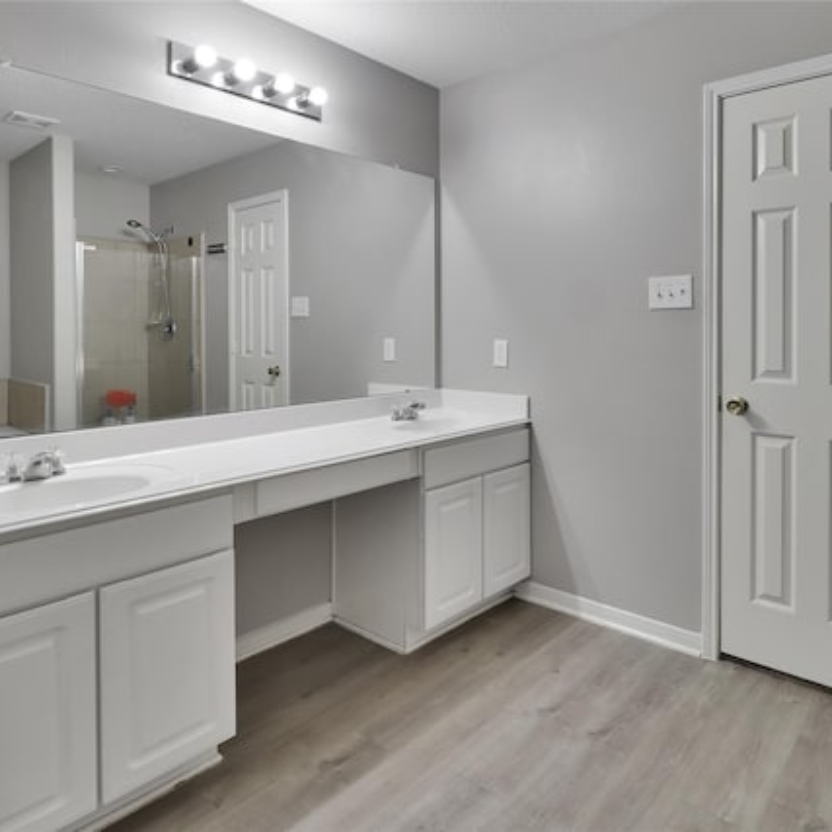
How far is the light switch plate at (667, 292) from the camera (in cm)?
247.9
